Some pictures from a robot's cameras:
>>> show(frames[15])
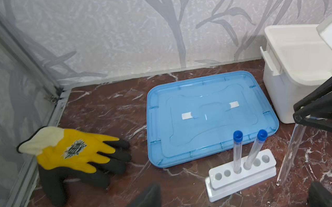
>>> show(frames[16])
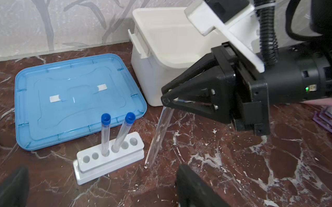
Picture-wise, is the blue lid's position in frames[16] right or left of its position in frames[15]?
Left.
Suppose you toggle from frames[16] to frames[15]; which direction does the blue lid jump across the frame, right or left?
Right.
